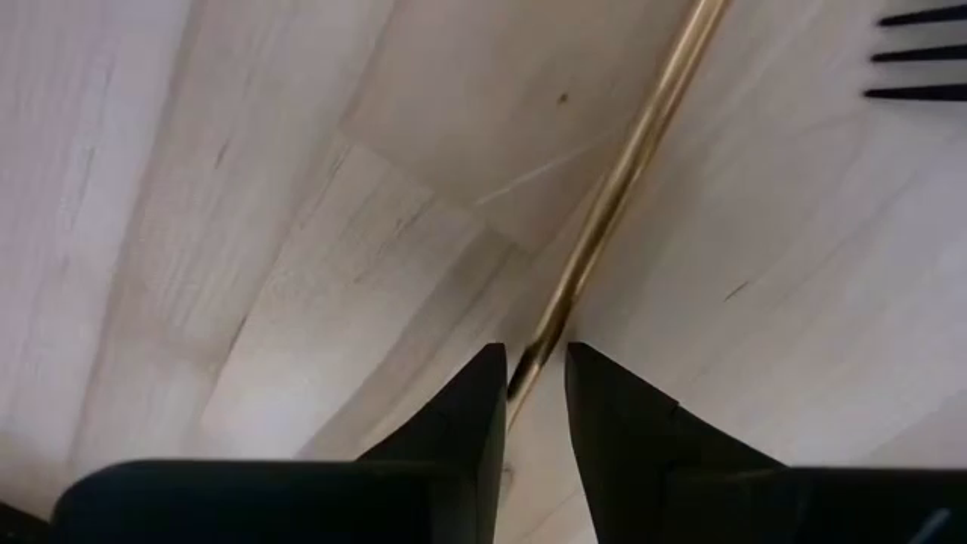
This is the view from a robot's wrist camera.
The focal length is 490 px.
Input: What lateral offset do the fingertips have to make up to be aligned with the black fork at (939, 92)? Use centimetres. Roughly is fine. Spell it out.
Output: Right seven centimetres.
Input: In the camera on the hand, the black fork at (939, 92) is how much up or down from the gripper center line? Use centimetres. Roughly is fine. Spell it out.
Output: Up six centimetres.
Input: Please report the distance between the lens and the black fork at (939, 92). Use centimetres. Roughly is fine. Spell it out.
Output: Eight centimetres.
